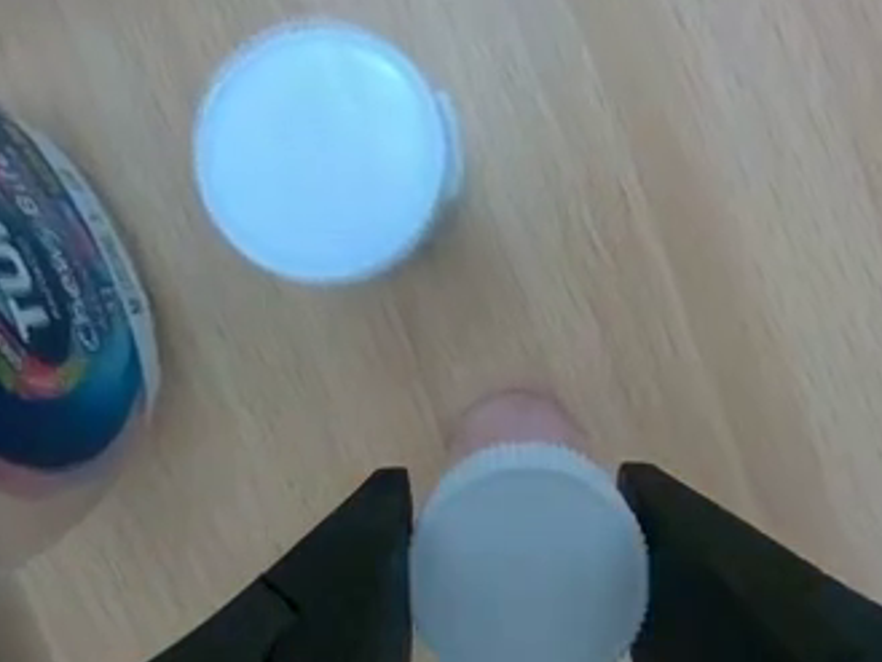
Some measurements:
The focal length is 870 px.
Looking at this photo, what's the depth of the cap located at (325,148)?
approximately 8.7 centimeters

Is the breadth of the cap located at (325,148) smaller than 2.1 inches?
yes

